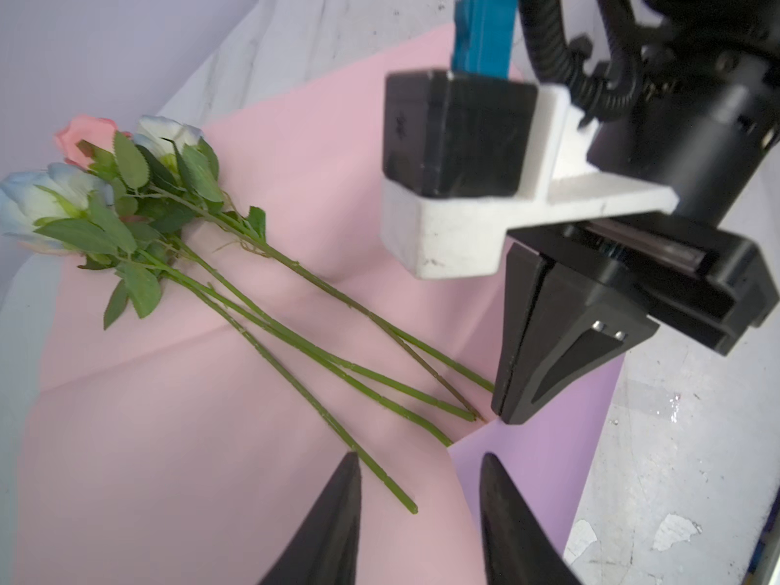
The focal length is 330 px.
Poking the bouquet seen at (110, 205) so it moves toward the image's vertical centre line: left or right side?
left

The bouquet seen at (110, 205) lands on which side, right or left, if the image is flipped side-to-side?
right

